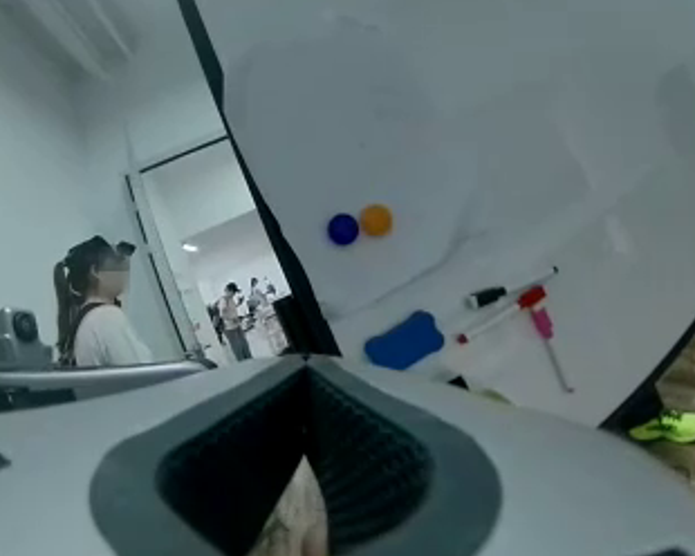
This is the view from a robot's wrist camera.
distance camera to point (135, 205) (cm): 223
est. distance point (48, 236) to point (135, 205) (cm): 78
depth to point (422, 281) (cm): 34
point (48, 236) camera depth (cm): 153
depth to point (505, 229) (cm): 35
